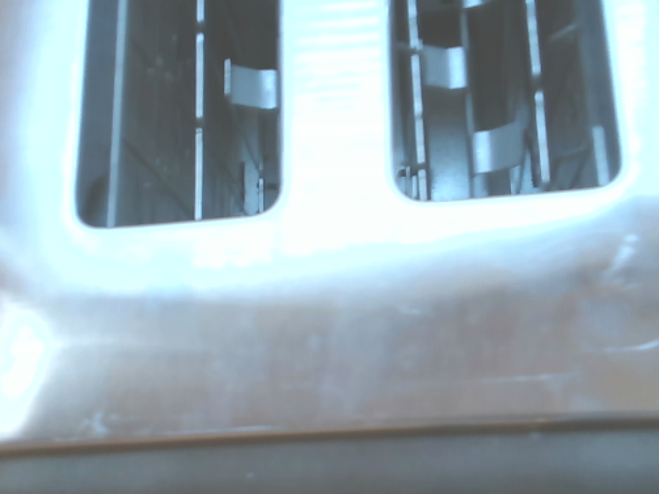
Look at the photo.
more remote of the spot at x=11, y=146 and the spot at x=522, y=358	spot at x=11, y=146
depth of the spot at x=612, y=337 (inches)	4.7
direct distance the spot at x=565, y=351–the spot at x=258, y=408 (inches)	1.9
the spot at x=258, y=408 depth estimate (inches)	4.8
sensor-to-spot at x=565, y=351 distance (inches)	4.7
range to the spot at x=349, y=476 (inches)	4.7
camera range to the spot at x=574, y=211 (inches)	4.9
